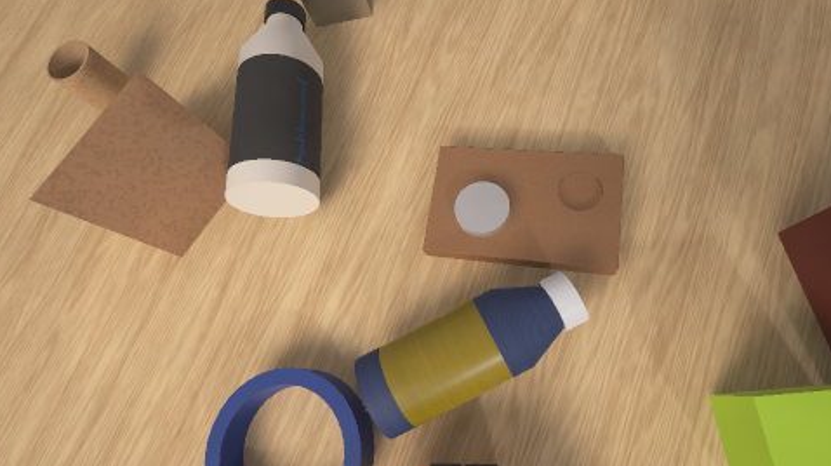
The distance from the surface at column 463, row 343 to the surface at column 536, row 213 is 9.6 cm.
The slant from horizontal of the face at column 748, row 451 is 90 deg.
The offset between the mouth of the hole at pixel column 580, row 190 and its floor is 0.3 cm.
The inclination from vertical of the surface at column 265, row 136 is 74 deg.
